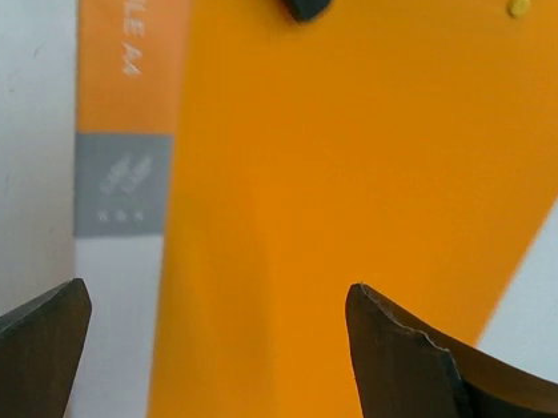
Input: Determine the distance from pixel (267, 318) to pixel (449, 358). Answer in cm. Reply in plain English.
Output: From pixel (267, 318) to pixel (449, 358) it is 16.2 cm.
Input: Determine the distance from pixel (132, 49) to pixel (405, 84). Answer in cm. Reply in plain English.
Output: From pixel (132, 49) to pixel (405, 84) it is 11.5 cm.
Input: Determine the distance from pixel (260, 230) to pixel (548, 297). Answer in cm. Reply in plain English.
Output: From pixel (260, 230) to pixel (548, 297) it is 47.2 cm.
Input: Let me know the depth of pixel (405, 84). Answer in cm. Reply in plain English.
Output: Pixel (405, 84) sits 22.3 cm from the camera.
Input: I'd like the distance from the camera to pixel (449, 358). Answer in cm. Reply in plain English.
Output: From the lens, pixel (449, 358) is about 8.9 cm away.
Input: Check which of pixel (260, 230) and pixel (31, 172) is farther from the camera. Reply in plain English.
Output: Comparing pixel (31, 172) and pixel (260, 230), the more distant object is pixel (31, 172).
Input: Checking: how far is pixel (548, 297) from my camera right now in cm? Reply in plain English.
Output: From the viewpoint of this photo, pixel (548, 297) is 57.9 cm away.
